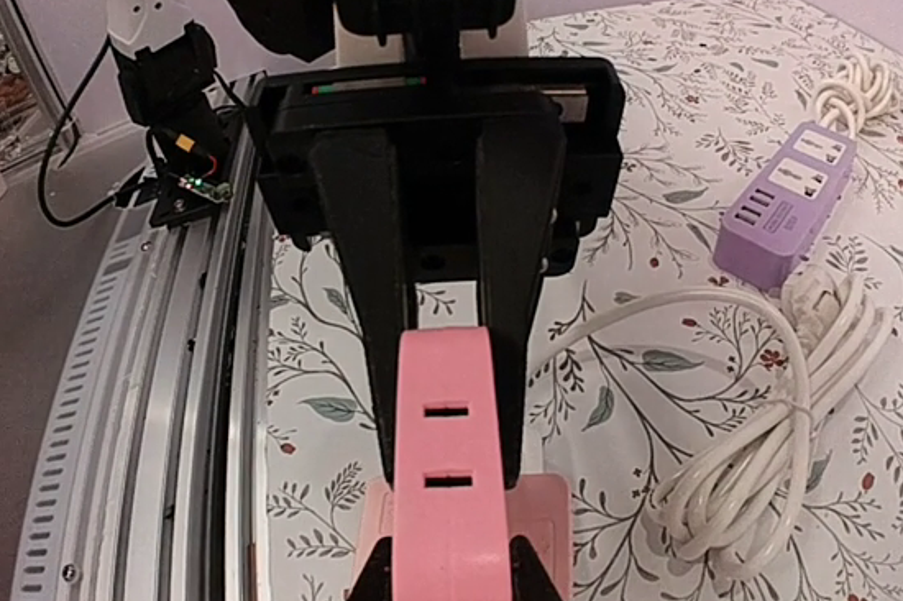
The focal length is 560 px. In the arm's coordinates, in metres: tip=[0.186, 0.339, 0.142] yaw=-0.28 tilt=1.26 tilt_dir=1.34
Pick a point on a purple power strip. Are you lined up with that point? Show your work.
Purple power strip: at (769, 229)
Going straight down, the gripper lands at: (452, 559)
Gap right in the picture ~ 0.168 m
Gap up in the picture ~ 0.187 m
Picture right, in the arm's axes = (cos(yaw), sin(yaw)) = (cos(-0.28), sin(-0.28)) = (0.961, -0.276)
Picture up, in the arm's axes = (-sin(yaw), cos(yaw)) = (0.276, 0.961)
Move = gap right * picture right + gap up * picture up = 0.168 * (0.961, -0.276) + 0.187 * (0.276, 0.961) = (0.213, 0.133) m
Target = tip + move = (0.186, 0.339) + (0.213, 0.133) = (0.399, 0.472) m
Distance to move = sqrt(0.213**2 + 0.133**2) = 0.251 m
Lined up (within 0.02 m)? 0.251 >= 0.02, so no
